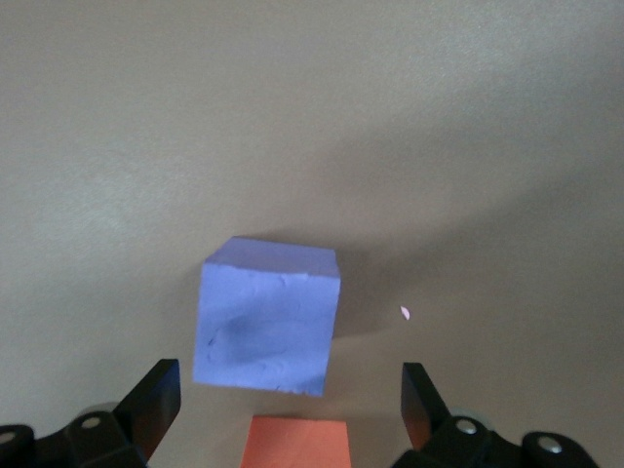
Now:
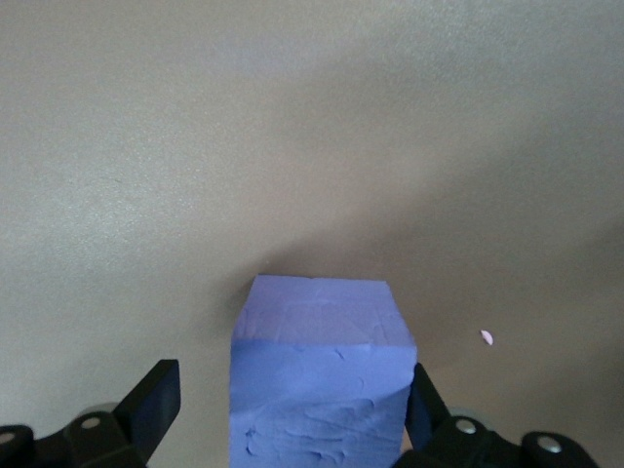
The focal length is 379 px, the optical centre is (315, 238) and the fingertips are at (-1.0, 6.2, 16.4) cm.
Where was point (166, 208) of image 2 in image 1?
[157, 179]
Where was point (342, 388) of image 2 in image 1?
[283, 309]
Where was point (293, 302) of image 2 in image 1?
[256, 252]
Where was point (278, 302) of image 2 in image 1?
[244, 251]
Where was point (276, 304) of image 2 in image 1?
[242, 251]
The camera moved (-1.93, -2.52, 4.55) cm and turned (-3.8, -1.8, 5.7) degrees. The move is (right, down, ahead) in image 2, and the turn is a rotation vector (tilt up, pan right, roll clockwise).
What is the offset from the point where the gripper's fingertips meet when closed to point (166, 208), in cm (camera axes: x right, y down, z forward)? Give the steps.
In image 1: (157, 179)
Lens distortion: small
Corrected for the turn = (157, 179) rotated by (3.8, 1.8, -5.7) degrees = (163, 169)
Disparity in y = 169 - 208 = -39 px
Pixels from centre = 169 - 238 = -69 px
Depth = (focal length · move down - pixels from centre · move ahead) / disparity = (379 · (-2.52) - (-69) · 4.55) / (-39) = (-955.08 - (-313.95)) / (-39) = -641.13 / (-39) = 16.4 cm
Right of the camera = (x - centre x) · depth / focal length = (166 - 315) · 16.4 / 379 = -6.4 cm
Down from the camera = (y - centre y) · depth / focal length = (208 - 238) · 16.4 / 379 = -1.3 cm
Offset = (right, down, depth) - fingertips = (-6.4, -1.3, 16.4) - (-1.0, 6.2, 16.4) = (-5.4, -7.5, 0.0) cm
Between the fingers? no
